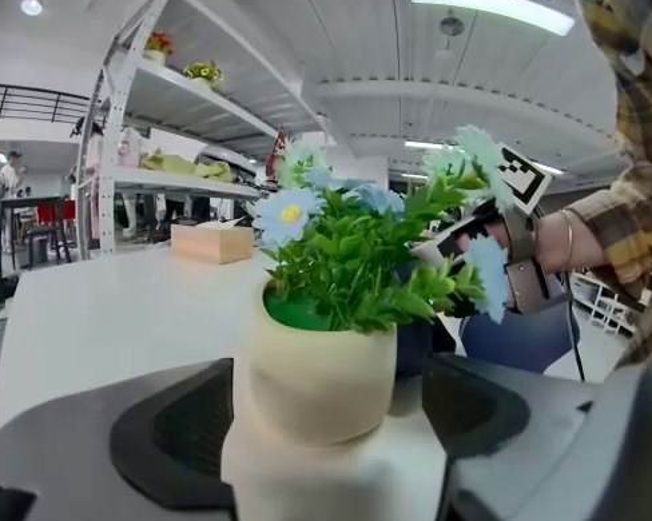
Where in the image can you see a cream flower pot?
(322,380)

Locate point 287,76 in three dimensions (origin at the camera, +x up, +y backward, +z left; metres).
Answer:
(2.268, -1.965, 0.480)

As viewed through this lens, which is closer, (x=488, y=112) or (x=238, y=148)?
(x=238, y=148)

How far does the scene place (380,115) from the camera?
3163 mm

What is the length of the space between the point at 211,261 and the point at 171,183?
0.522m

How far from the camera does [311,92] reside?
238.7cm

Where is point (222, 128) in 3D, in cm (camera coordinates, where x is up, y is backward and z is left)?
(89.1, -114.4, 70.4)

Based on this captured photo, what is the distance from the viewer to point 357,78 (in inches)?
87.23

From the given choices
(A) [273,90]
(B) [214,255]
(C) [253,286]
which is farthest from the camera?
(A) [273,90]

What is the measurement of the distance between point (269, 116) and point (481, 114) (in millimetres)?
3189

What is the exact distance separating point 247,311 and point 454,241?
259mm

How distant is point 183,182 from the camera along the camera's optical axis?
28.74 inches

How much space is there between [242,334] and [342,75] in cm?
330.7

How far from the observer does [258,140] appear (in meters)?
1.360

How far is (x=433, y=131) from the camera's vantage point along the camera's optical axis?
333.3 cm

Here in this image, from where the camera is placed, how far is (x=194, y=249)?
0.475 metres

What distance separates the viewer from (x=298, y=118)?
5.752ft

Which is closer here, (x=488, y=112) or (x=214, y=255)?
(x=214, y=255)
